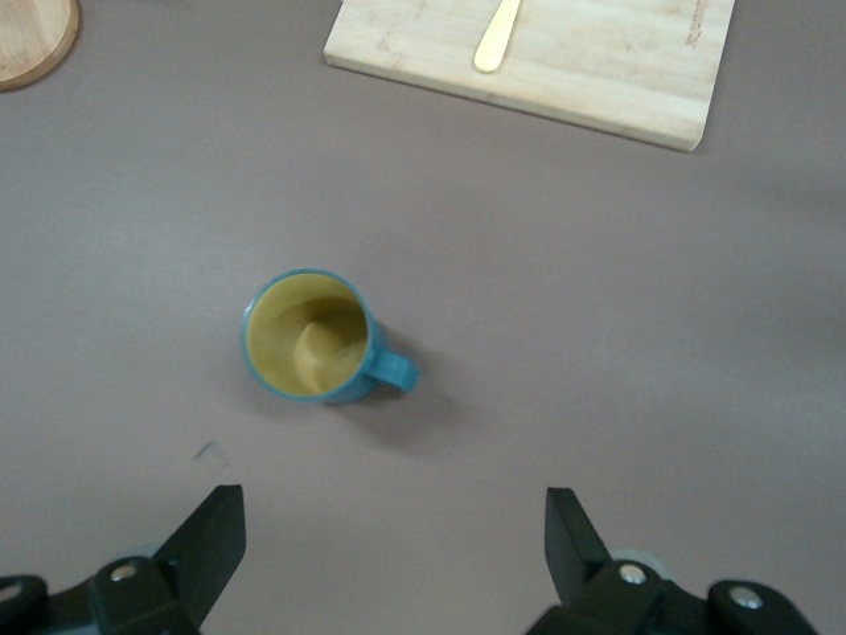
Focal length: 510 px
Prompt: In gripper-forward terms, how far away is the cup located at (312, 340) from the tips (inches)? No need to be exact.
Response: 10 in

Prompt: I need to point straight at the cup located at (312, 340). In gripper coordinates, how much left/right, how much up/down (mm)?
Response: left by 80 mm; up by 27 mm

